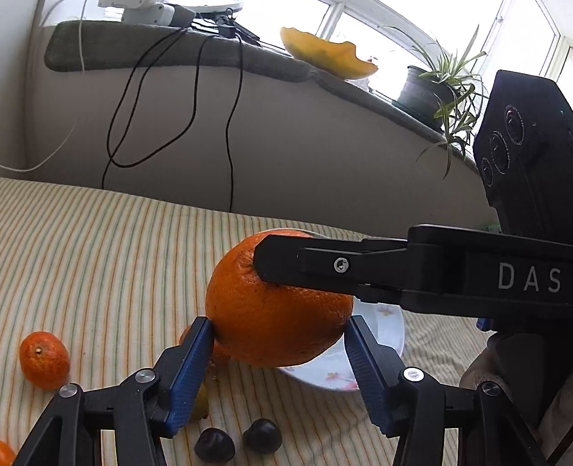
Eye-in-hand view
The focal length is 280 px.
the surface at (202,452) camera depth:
118 mm.
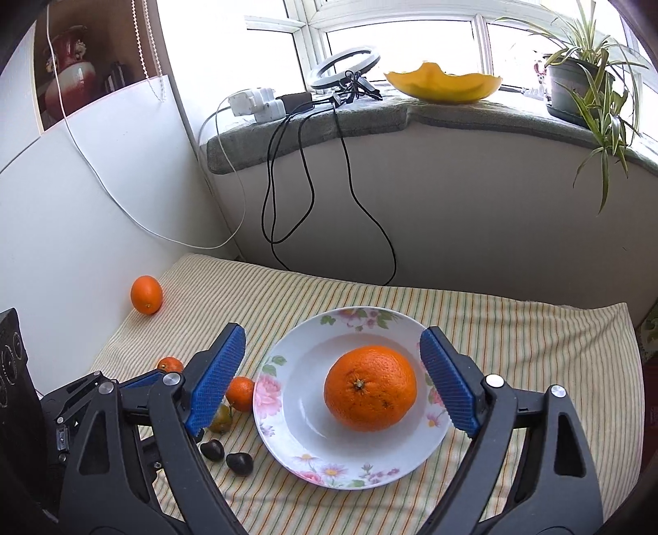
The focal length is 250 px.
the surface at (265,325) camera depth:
305 mm.
